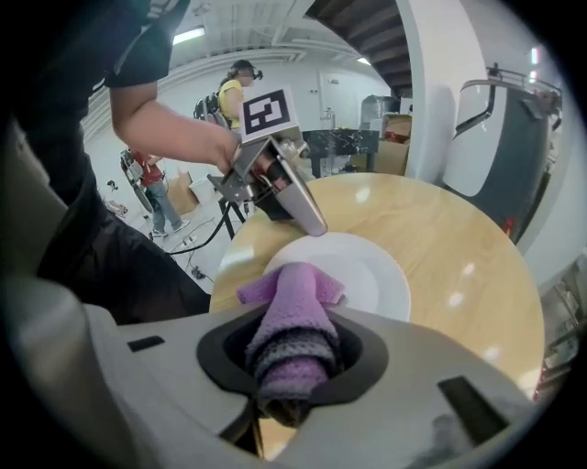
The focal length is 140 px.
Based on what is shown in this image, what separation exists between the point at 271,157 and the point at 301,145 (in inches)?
2.24

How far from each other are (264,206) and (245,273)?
0.113 metres

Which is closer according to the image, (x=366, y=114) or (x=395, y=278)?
(x=395, y=278)

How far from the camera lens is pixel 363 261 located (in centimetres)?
15.4

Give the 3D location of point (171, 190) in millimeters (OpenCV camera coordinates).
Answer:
(-2169, -761, 1948)

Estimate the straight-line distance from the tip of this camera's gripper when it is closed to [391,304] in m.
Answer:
0.106

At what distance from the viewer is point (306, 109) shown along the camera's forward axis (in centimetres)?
242.4

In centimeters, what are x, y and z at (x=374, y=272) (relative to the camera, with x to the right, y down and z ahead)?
(9.3, 4.5, 14.2)

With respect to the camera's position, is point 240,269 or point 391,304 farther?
point 240,269

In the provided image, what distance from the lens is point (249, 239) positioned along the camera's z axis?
23.0 centimetres

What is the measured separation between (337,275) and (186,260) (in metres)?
1.567

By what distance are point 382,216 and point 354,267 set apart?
0.408 ft

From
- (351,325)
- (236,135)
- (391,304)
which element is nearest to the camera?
(351,325)

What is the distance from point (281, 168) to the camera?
0.527 feet

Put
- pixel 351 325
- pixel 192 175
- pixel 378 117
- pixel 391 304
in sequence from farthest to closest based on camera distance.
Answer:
pixel 192 175 → pixel 378 117 → pixel 391 304 → pixel 351 325

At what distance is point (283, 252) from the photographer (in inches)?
7.04

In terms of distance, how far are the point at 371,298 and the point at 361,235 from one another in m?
0.092

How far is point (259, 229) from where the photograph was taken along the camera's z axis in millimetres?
246

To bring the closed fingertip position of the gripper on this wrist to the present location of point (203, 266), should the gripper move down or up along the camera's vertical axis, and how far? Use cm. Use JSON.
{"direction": "down", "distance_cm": 25.5}

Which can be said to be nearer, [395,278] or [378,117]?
[395,278]

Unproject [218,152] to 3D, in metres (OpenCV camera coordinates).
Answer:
(-0.111, -0.120, 0.177)

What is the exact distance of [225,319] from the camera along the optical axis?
2.64 inches

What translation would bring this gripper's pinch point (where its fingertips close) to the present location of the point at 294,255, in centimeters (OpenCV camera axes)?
(0.9, -2.4, 7.0)

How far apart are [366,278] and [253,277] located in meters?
0.136

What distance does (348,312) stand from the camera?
0.253ft

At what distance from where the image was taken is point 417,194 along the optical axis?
26.1 cm

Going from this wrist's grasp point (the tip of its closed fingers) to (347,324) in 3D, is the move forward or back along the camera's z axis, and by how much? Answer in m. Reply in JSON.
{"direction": "back", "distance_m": 0.041}
